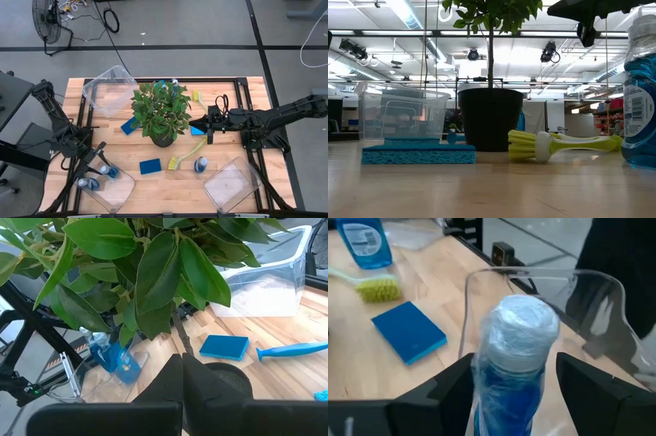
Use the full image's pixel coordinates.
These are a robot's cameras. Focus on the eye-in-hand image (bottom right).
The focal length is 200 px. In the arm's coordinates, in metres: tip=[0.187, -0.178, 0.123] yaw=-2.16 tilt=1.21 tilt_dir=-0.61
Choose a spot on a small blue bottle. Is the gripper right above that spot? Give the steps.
Small blue bottle: at (516, 357)
Spot straight below the gripper: (518, 363)
Gap right in the image ≈ -0.004 m
Gap up in the image ≈ -0.012 m (as if seen from straight overhead; perspective puts the point's pixel above the landing spot)
Image right, in the arm's axes = (cos(yaw), sin(yaw)) = (cos(-2.16), sin(-2.16)) = (-0.556, -0.831)
Image up, in the arm's axes = (-sin(yaw), cos(yaw)) = (0.831, -0.556)
Move = gap right · image right + gap up · image up = -0.004 · (-0.556, -0.831) + (-0.012) · (0.831, -0.556) = (-0.008, 0.010) m
Goal = tip + move = (0.187, -0.178) + (-0.008, 0.010) = (0.179, -0.168) m
Distance to move = √((-0.008)² + 0.010²) = 0.013 m
Lined up (within 0.02 m)? 0.013 < 0.02, so yes
